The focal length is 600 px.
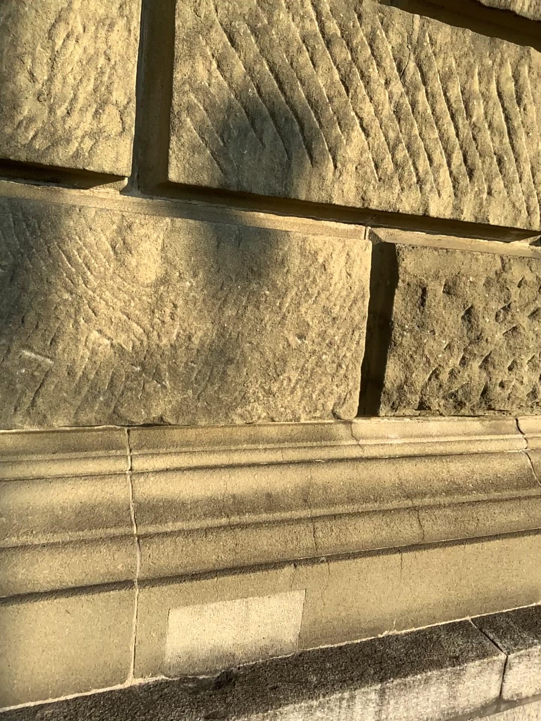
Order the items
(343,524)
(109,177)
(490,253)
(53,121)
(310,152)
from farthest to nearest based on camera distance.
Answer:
(490,253) → (343,524) → (310,152) → (109,177) → (53,121)

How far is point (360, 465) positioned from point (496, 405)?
44 centimetres

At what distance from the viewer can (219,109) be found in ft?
3.99

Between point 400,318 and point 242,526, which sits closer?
point 242,526

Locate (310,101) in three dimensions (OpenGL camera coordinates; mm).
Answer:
(87, 537, -1283)

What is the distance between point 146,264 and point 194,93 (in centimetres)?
35

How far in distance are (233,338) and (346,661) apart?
78cm

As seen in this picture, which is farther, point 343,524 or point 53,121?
point 343,524

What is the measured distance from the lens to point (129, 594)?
122cm

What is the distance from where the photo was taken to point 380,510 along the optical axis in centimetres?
149

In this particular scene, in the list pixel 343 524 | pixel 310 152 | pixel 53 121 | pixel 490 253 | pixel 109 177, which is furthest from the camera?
pixel 490 253

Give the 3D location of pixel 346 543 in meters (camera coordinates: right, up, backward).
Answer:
(0.18, -0.45, -1.42)

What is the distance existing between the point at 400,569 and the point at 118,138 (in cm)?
119

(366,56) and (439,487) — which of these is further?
(439,487)

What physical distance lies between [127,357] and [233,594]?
569mm

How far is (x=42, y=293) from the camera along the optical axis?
3.79ft

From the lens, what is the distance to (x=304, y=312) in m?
1.39

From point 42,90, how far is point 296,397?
0.82m

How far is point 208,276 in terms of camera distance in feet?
4.22

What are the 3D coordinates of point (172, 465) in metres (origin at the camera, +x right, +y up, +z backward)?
(-0.22, -0.26, -1.37)

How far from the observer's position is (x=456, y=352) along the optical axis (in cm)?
159

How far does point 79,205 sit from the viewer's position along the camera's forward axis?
1175mm

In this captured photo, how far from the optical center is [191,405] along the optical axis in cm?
131
